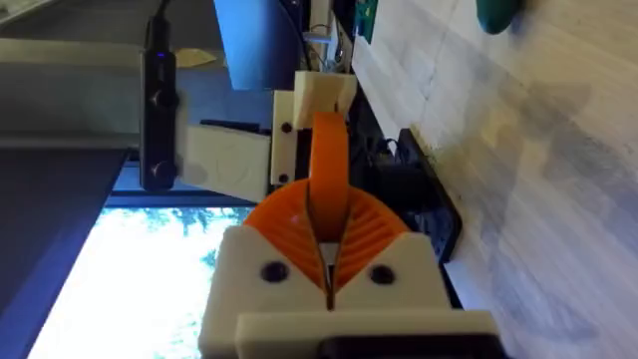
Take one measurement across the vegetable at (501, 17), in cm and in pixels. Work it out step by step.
Real size ≈ 2.9 cm
Opposite edges: (478, 17), (516, 17)
Size in the image = 516 - 478 = 38 px
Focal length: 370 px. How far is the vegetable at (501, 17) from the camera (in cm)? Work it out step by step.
Distance from the camera = focal length * real size / size in the image = 370 * 2.9 / 38 = 28.2 cm
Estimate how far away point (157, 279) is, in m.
3.155
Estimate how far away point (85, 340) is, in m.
2.625
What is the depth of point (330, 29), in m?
1.859
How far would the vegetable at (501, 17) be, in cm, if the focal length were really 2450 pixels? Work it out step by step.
Distance from the camera = focal length * real size / size in the image = 2450 * 2.9 / 38 = 187.0 cm
